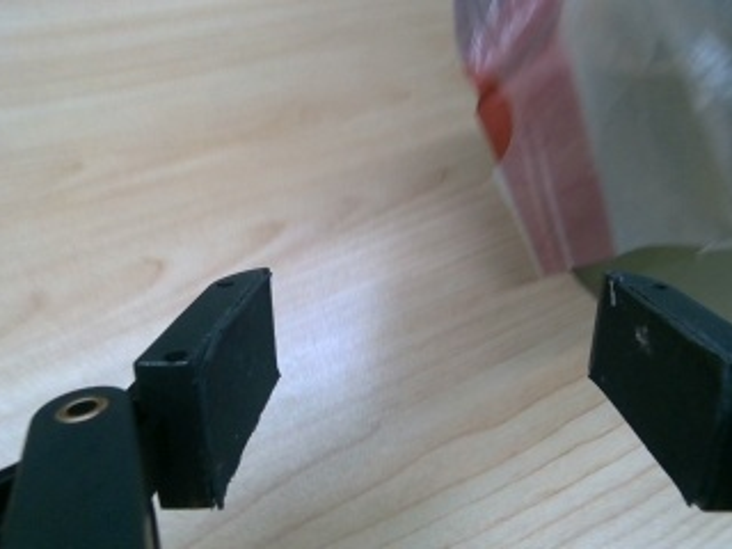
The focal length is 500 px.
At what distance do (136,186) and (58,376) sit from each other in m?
0.084

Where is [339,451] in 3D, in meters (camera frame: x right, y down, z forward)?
(-0.009, 0.059, 0.167)

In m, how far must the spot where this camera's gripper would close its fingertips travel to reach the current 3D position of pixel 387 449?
0.076

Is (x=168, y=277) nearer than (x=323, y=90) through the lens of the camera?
Yes

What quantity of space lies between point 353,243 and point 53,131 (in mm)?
144

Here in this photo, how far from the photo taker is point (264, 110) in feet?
0.807

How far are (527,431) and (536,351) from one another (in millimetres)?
32

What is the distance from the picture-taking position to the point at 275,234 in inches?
8.22

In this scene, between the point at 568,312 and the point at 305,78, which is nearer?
the point at 568,312

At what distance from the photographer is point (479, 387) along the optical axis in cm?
18.3

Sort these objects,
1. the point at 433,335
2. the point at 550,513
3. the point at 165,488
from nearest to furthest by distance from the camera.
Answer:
the point at 165,488 < the point at 550,513 < the point at 433,335

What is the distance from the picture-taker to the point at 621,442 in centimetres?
17.8

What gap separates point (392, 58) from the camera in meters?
0.281

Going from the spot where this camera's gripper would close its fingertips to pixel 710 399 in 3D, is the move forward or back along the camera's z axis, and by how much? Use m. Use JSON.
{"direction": "back", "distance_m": 0.047}

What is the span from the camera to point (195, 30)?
27.4 centimetres

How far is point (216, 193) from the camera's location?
217 millimetres

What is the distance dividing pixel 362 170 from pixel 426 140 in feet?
0.132

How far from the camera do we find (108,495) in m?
0.051

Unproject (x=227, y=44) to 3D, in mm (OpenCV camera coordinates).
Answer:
(-75, -125, 271)

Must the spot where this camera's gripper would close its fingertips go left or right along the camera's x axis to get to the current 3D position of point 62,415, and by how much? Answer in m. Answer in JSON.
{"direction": "left", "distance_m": 0.052}

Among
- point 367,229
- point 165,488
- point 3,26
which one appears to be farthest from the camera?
point 3,26

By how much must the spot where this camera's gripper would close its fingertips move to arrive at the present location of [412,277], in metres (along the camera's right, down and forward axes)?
(0.006, -0.006, 0.092)

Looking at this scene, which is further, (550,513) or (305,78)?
(305,78)

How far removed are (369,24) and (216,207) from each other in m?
0.161

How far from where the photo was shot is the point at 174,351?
0.225 feet

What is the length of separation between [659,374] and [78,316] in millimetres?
182

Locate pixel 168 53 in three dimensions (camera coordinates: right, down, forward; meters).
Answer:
(-0.103, -0.115, 0.261)
